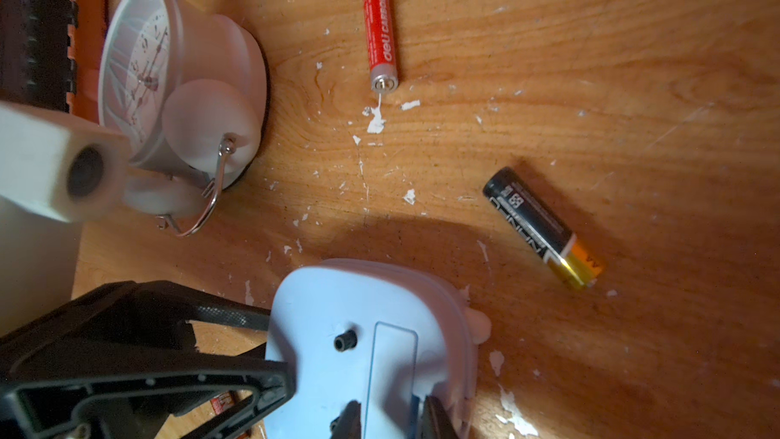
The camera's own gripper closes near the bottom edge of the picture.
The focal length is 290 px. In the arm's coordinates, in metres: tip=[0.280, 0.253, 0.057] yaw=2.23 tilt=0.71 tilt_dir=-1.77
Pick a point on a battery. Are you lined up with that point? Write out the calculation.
Battery: at (543, 228)
Going straight down, the gripper lands at: (400, 411)
Gap right in the image: about 0.044 m
Gap up in the image: about 0.060 m
Image right, in the arm's axes = (cos(yaw), sin(yaw)) = (cos(2.23), sin(2.23)) = (-0.612, 0.790)
Image up, in the arm's axes = (-sin(yaw), cos(yaw)) = (-0.790, -0.612)
Move = gap right * image right + gap up * image up = 0.044 * (-0.612, 0.790) + 0.060 * (-0.790, -0.612) = (-0.074, -0.002) m
Goal = tip + move = (0.280, 0.253) + (-0.074, -0.002) = (0.206, 0.251) m
Distance to move = sqrt((-0.074)^2 + (-0.002)^2) = 0.074 m
Lined up (within 0.02 m)? 0.074 >= 0.02, so no
